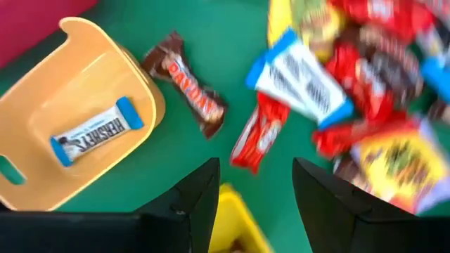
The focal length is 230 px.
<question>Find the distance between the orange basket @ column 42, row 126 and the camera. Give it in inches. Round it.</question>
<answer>Roughly 9 inches from the viewpoint.</answer>
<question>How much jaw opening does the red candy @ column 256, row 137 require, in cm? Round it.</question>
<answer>That'd be about 3 centimetres.</answer>
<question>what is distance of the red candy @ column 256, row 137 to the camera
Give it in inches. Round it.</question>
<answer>Close to 9 inches.</answer>
